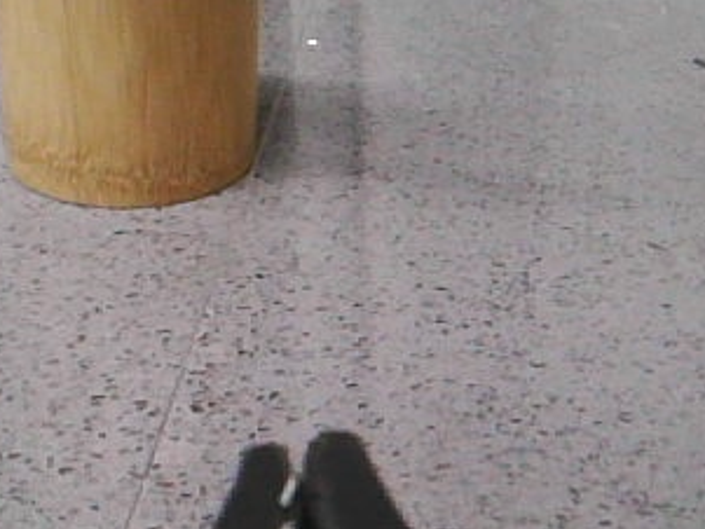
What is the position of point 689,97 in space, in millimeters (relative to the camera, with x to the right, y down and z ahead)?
(129, -64, 448)

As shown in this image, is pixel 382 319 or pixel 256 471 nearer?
pixel 256 471

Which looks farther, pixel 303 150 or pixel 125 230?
pixel 303 150

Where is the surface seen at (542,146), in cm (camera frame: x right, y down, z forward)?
(6.5, -4.1, 39.8)

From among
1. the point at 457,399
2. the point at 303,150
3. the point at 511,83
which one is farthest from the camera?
the point at 511,83

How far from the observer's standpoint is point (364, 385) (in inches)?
10.54

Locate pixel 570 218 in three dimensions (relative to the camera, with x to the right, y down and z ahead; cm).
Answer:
(6.5, -1.4, 35.0)

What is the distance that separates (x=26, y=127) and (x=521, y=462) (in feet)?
0.573

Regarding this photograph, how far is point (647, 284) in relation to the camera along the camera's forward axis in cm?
31.8

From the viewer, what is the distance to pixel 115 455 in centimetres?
23.9

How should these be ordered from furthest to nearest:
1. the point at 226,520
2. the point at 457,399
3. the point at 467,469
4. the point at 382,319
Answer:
the point at 382,319 > the point at 457,399 > the point at 467,469 > the point at 226,520

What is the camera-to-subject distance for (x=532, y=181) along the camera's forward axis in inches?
14.65

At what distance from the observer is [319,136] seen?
0.391m

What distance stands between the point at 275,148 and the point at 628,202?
0.374 ft

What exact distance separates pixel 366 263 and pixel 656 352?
79mm

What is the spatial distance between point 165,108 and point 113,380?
0.093m

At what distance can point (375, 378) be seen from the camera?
0.886ft

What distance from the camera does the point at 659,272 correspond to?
1.065 ft

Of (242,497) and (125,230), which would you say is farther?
(125,230)

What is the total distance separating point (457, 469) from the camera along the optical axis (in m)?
0.244

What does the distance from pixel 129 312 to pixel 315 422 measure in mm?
62

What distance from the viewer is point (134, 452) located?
24.0 cm
